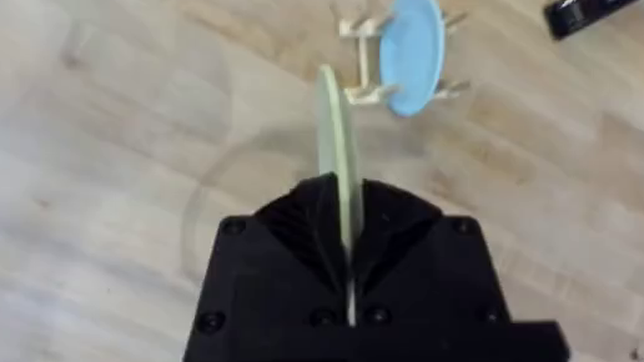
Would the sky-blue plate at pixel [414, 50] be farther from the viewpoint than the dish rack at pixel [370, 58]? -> No.
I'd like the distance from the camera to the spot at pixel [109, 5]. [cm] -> The camera is 42.4cm from the spot at pixel [109, 5].
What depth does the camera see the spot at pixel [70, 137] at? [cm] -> That's 43.1cm.
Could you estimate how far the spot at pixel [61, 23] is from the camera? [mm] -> About 419mm.
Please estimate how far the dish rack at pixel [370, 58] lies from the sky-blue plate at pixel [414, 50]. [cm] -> About 7.3cm, straight-line.
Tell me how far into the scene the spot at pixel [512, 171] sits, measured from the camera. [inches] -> 20.3in.
